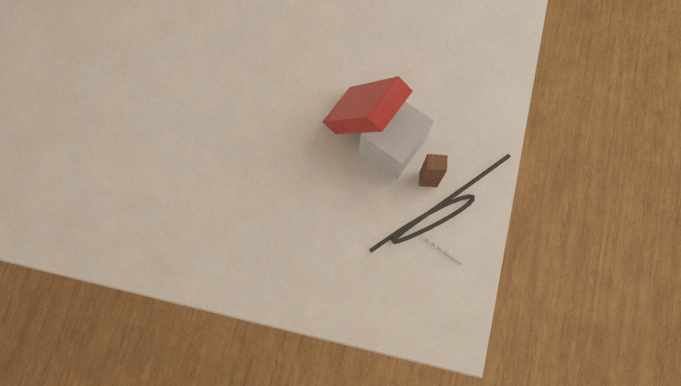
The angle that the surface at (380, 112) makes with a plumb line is 61 deg.
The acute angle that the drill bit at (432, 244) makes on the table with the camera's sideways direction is 35 deg.
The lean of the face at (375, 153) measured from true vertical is 0 deg.
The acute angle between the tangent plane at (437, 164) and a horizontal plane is 0 deg.
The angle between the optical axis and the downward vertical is 14 deg.
